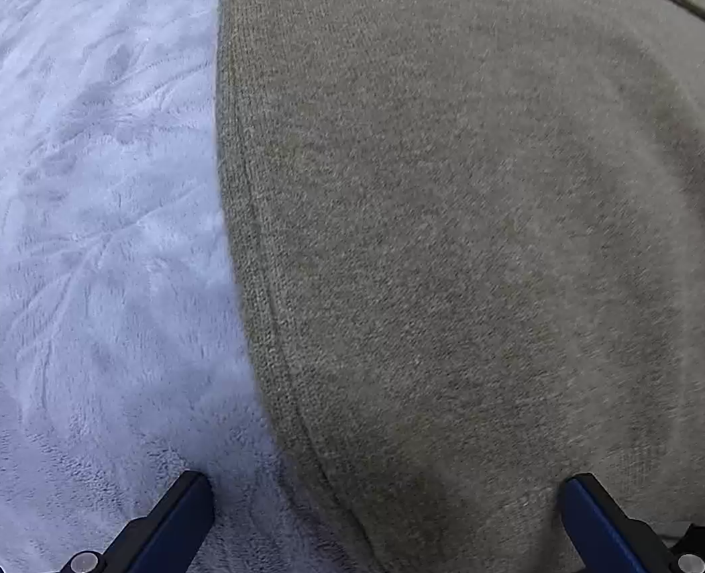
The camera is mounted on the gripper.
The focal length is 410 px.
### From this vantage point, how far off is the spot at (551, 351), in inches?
4.1 in

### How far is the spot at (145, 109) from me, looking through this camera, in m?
0.117 m

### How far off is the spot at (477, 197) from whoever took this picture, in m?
0.112 m

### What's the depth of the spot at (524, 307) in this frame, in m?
0.107 m

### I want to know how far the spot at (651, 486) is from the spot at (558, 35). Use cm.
17.4 cm

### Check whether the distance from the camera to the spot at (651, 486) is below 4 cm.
no

